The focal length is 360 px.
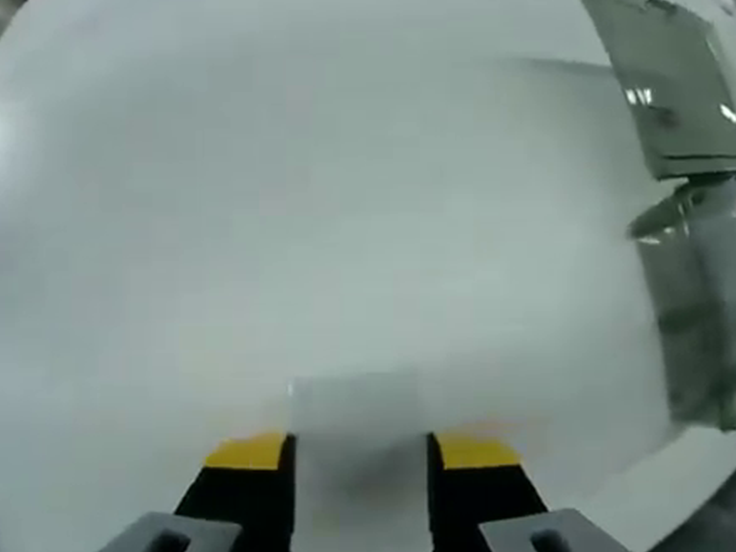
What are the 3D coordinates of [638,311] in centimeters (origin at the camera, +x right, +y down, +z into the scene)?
(13.3, 1.7, 13.7)

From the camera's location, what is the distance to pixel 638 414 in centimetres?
12.7

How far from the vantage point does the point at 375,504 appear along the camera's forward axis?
0.119 meters

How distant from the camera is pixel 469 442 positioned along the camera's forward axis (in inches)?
3.71

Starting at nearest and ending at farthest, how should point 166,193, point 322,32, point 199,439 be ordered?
point 199,439 < point 166,193 < point 322,32

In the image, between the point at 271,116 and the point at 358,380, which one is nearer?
the point at 358,380

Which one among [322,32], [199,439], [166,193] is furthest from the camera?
[322,32]

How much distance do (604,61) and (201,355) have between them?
1.014 feet

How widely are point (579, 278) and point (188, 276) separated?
0.173 m

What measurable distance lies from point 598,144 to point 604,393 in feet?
0.430

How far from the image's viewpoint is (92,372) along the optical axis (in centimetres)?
12.7

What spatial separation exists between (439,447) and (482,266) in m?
0.077

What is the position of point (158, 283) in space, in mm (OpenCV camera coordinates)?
(-92, 3, 138)

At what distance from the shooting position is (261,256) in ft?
0.464

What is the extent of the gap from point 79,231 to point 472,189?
0.201 metres

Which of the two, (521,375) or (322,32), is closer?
(521,375)

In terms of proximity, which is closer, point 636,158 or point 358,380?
point 358,380

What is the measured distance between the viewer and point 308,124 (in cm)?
15.7

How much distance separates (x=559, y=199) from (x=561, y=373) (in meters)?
0.080

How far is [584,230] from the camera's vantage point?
0.147m

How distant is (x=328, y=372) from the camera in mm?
131

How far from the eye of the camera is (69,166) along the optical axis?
0.153m

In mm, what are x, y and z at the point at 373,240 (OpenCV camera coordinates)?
(2, -15, 144)
